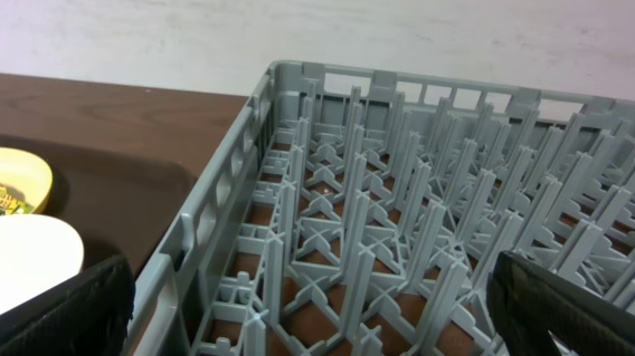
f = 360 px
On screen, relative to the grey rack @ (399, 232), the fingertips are lower.
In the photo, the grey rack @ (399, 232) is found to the right of the gripper.
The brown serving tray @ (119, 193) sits 33.3 centimetres from the gripper's fingertips.
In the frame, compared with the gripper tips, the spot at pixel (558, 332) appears lower.
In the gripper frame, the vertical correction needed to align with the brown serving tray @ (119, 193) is 11.9 centimetres down.
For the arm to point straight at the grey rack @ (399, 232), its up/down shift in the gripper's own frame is 13.5 centimetres down.
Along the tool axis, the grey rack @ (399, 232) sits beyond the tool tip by 20.3 centimetres.
